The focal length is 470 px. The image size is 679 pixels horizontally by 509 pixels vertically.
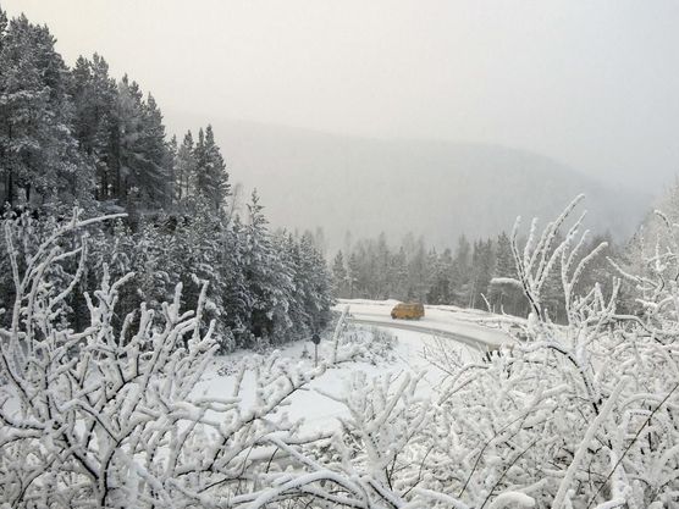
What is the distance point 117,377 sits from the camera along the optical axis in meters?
2.13

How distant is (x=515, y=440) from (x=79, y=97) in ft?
151

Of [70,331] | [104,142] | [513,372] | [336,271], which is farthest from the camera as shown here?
[336,271]

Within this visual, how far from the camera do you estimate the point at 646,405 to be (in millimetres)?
3320

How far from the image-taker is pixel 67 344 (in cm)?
211

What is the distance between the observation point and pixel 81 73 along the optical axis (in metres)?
40.9

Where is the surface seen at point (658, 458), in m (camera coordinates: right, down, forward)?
(1.73, 1.11, 2.62)

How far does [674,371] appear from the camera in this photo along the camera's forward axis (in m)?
2.51

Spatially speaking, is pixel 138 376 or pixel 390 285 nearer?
pixel 138 376

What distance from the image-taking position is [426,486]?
2847 mm

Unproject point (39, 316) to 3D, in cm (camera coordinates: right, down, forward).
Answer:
(-145, 30, 219)

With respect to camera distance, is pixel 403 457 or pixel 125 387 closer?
pixel 125 387

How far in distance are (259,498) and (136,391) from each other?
2.65ft

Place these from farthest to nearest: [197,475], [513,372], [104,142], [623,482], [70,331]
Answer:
[104,142] > [513,372] > [70,331] > [197,475] > [623,482]

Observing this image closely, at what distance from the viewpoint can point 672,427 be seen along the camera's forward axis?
2756mm

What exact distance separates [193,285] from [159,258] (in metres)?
2.07

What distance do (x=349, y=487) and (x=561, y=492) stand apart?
29.1 inches

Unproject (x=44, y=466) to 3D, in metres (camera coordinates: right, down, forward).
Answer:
(-1.25, 0.90, 1.91)

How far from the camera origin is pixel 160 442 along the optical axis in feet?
7.85

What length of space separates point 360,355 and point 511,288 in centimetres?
5758

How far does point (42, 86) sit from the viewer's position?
28159mm

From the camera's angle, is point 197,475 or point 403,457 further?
point 403,457

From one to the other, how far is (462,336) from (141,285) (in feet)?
62.4
